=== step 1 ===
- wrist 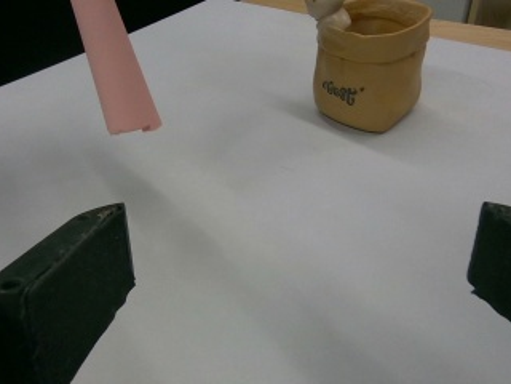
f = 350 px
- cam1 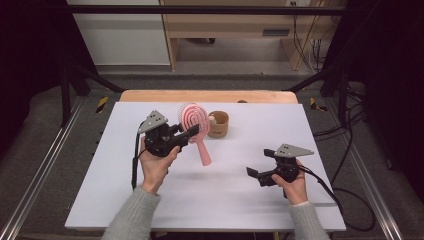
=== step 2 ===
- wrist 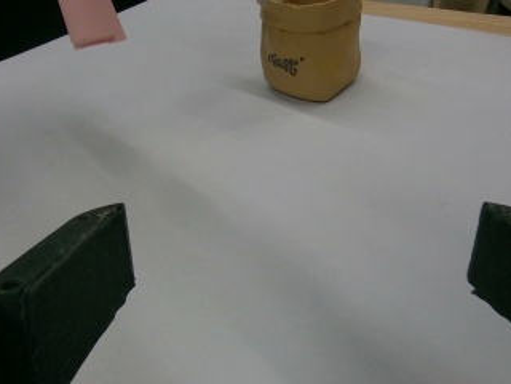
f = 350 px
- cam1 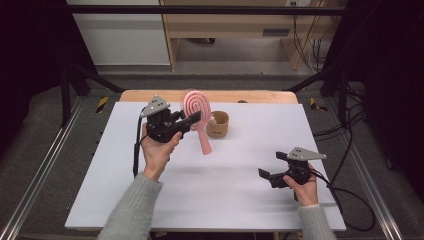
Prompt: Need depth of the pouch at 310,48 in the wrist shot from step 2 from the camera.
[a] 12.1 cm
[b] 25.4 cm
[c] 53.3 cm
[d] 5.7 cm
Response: [b]

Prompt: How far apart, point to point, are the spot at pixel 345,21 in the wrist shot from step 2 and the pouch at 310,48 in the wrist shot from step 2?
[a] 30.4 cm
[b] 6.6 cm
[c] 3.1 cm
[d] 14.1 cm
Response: [c]

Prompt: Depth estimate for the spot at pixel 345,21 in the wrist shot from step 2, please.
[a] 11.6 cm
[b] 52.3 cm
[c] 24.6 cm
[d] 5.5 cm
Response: [c]

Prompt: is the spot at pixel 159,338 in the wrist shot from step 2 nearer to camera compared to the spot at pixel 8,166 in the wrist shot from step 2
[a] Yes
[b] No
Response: [a]

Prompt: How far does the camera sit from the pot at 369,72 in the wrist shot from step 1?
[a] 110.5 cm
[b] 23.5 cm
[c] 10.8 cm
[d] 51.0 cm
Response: [b]

